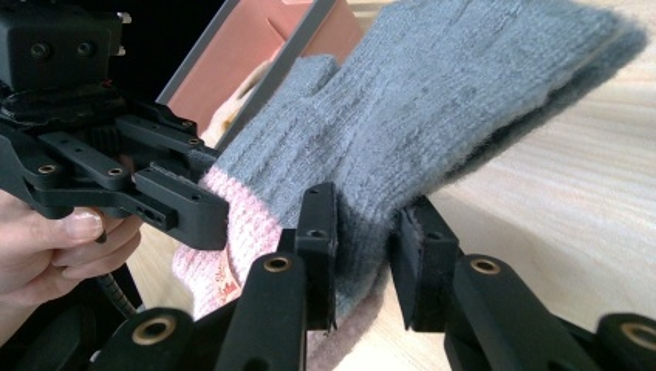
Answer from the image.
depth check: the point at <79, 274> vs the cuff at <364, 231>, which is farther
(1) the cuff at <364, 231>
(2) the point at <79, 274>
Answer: (2) the point at <79, 274>
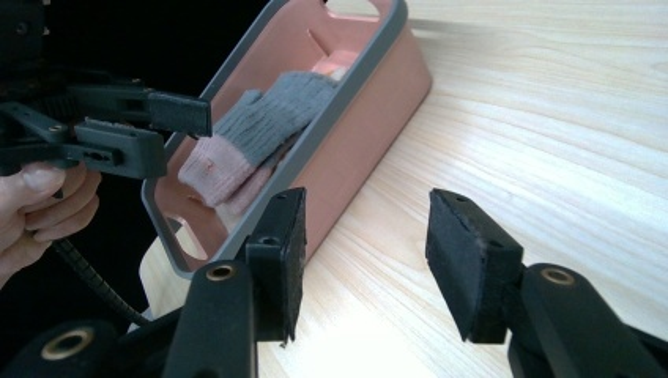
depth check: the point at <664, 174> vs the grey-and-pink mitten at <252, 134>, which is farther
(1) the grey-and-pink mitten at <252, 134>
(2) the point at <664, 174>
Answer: (1) the grey-and-pink mitten at <252, 134>
